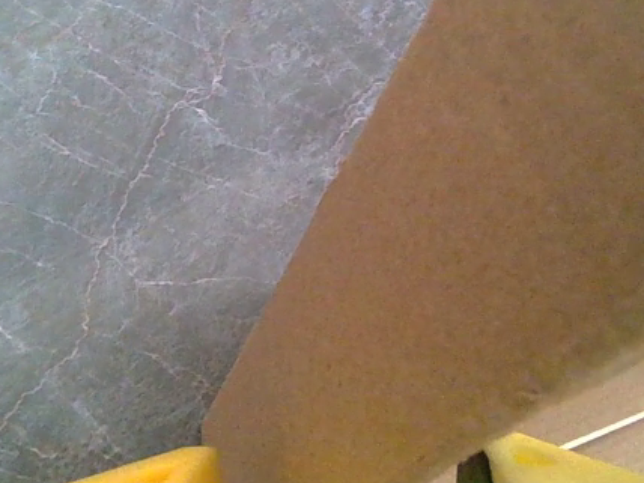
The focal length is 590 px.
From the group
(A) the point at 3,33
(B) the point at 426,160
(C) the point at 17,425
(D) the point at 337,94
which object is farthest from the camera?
(D) the point at 337,94

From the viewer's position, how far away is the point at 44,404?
0.13 m

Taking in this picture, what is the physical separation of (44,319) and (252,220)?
0.199 ft

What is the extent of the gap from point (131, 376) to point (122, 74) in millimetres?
83

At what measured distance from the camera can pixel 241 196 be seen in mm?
172

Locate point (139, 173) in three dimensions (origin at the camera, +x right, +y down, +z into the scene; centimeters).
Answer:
(-4.9, -1.8, 16.0)

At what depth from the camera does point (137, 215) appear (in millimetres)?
156

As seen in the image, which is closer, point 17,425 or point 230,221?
point 17,425

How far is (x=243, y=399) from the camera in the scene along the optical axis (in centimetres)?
11.3

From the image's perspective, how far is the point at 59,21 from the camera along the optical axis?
0.533 feet

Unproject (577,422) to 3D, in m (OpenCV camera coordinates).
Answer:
(0.088, 0.062, 0.201)

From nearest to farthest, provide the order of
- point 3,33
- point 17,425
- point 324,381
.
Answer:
point 324,381, point 17,425, point 3,33

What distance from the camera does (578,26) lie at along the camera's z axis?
46mm

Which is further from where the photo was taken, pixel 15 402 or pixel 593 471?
pixel 15 402

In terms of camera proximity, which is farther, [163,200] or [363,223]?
[163,200]

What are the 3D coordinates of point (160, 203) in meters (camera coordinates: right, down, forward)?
(-0.044, -0.010, 0.160)

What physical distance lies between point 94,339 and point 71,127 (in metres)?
0.06

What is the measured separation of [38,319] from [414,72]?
112 mm

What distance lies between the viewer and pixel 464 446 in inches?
2.39

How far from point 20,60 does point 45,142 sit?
0.02 meters

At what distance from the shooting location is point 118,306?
0.15 m

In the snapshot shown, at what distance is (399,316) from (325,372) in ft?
0.07

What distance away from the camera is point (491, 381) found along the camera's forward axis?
2.19 inches
